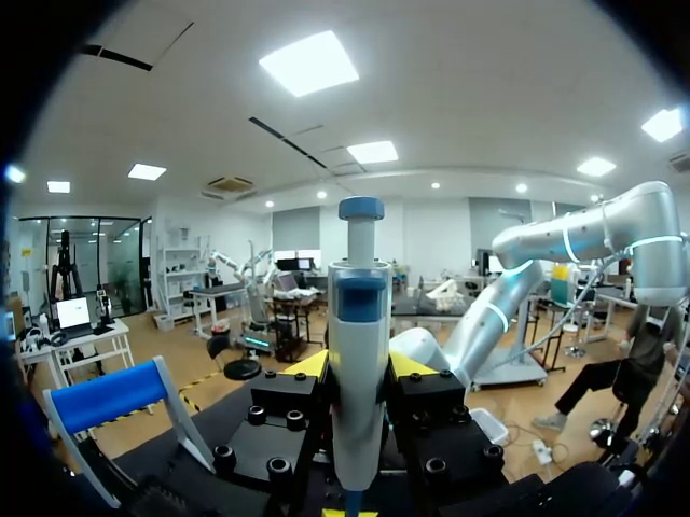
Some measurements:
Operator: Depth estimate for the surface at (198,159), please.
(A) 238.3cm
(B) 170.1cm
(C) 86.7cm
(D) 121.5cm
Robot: A
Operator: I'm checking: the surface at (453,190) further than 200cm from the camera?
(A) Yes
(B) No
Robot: A
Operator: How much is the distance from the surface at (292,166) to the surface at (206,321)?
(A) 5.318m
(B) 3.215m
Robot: B
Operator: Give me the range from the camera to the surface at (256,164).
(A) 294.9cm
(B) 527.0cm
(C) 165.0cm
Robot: A
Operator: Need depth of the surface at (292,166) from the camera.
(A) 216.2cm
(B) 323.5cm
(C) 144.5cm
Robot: B
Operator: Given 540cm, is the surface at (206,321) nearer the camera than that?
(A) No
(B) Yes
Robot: B
